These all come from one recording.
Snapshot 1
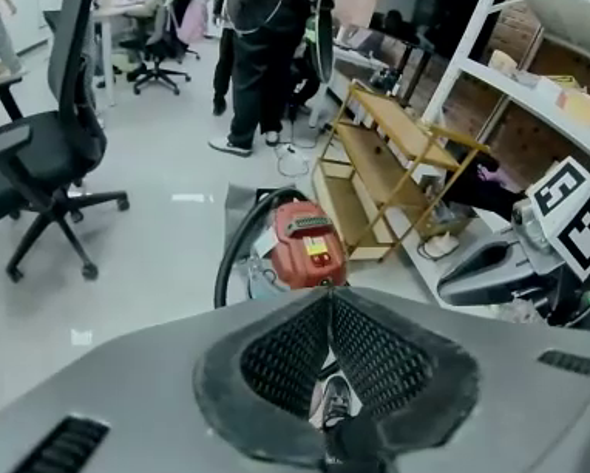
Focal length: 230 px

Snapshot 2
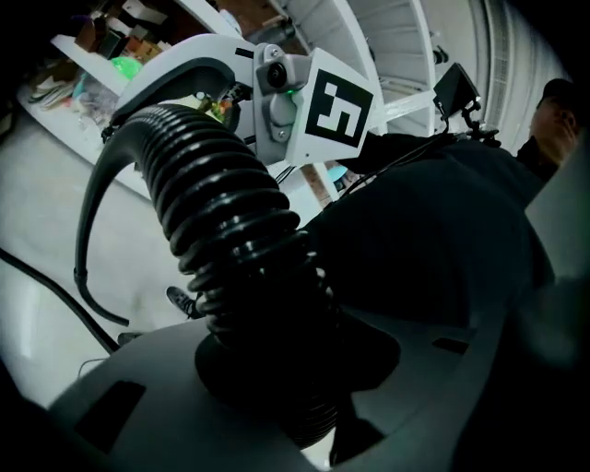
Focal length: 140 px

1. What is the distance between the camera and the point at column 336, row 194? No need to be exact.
98cm
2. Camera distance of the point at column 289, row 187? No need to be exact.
90cm
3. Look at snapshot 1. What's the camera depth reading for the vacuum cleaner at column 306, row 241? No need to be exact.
69cm
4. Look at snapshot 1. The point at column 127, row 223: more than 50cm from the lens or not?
yep
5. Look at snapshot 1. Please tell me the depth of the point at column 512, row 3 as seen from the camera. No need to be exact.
42cm
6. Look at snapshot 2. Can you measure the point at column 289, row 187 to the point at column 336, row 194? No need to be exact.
34cm
